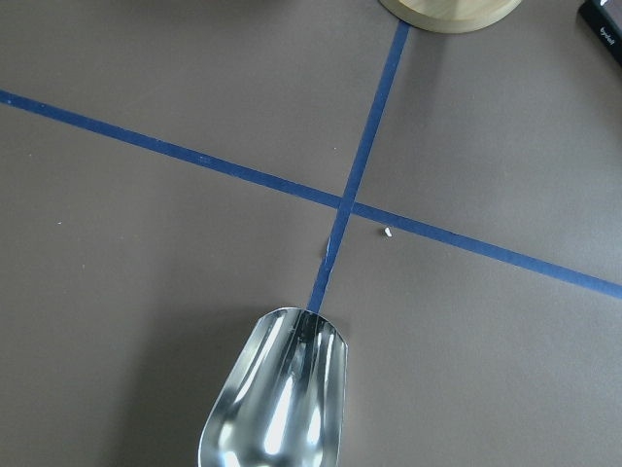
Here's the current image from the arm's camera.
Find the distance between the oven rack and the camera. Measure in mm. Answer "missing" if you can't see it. missing
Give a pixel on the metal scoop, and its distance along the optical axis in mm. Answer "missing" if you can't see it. (277, 399), 325 mm
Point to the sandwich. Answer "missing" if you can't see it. missing
